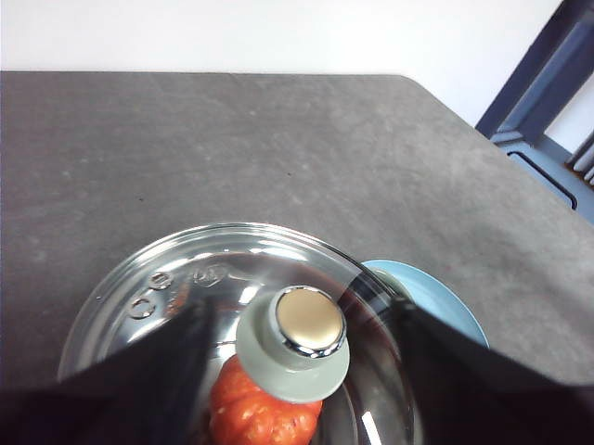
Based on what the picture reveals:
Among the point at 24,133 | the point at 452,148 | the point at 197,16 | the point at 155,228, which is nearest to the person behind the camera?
the point at 155,228

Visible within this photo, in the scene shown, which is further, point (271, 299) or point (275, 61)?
point (275, 61)

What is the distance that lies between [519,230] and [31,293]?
2.412ft

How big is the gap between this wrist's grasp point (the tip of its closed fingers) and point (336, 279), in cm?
22.9

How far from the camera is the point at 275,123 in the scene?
0.738m

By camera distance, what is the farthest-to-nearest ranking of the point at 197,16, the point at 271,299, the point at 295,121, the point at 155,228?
1. the point at 295,121
2. the point at 197,16
3. the point at 155,228
4. the point at 271,299

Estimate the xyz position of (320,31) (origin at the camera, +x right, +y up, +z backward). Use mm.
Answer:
(34, 389, -859)

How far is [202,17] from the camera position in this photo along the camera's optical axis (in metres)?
0.688

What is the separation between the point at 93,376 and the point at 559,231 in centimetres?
88.7

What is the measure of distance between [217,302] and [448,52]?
3.538ft

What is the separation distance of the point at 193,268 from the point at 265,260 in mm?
60

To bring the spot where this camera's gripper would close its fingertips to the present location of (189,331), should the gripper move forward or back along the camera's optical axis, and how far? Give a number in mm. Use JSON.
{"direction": "back", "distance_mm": 26}

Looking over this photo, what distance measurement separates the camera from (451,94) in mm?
1304

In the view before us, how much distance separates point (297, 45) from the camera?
0.851 metres

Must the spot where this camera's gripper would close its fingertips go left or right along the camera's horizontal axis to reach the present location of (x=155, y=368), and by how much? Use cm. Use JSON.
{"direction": "left", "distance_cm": 3.1}

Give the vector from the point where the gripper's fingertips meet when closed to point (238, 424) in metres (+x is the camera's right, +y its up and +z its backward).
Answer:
(-0.041, -0.098, -0.130)

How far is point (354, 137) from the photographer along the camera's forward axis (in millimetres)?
797

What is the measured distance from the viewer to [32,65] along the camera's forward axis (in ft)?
1.946

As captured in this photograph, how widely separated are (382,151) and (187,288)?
1.867ft

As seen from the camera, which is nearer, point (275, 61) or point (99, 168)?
point (99, 168)

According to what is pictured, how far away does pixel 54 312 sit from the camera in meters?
0.384

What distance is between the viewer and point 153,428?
90 mm

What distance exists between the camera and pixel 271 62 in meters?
0.842

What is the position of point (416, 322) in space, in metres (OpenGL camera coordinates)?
(0.029, -0.026, -0.110)

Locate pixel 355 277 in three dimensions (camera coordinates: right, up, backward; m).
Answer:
(0.045, -0.047, -0.360)

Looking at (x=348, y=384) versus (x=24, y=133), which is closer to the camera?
(x=348, y=384)

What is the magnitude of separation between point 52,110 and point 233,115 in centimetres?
26.2
